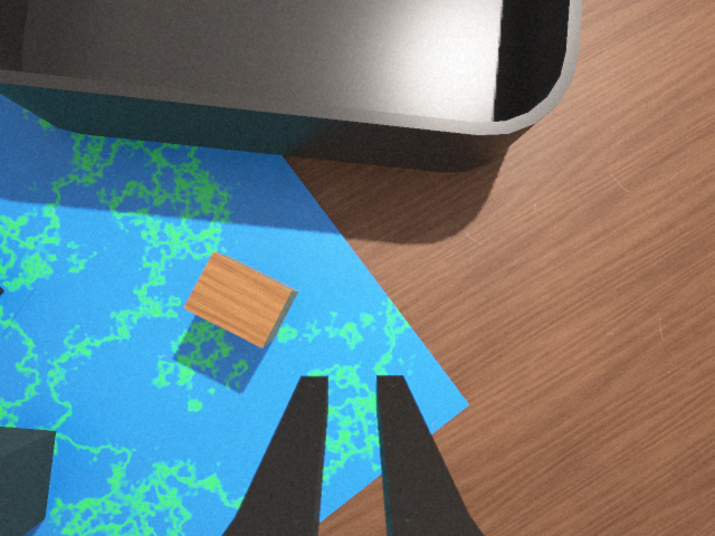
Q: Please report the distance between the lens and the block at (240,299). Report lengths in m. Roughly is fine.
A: Approximately 0.23 metres.
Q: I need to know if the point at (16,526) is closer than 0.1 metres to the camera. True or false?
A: false
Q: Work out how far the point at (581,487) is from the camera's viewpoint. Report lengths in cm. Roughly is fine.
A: Estimated at 28 centimetres.
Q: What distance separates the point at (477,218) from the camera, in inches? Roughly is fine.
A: That's 11 inches.
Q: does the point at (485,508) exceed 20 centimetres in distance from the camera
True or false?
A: true
